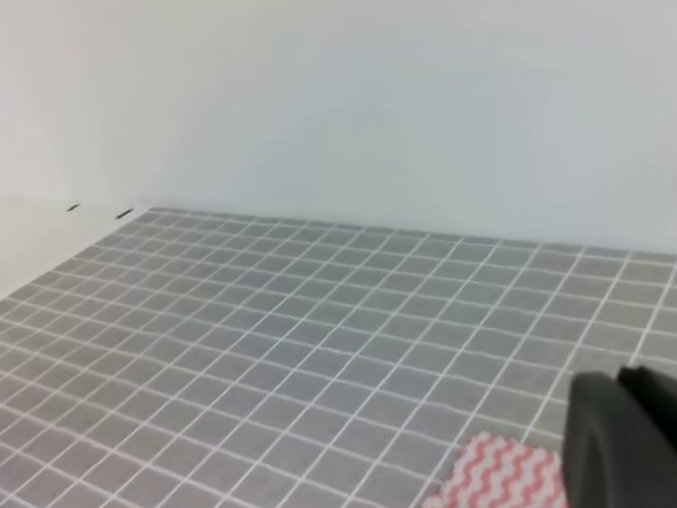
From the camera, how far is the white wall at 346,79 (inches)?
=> 34.0 inches
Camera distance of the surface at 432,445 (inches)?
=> 22.7 inches
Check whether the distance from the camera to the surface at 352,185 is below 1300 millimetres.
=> yes
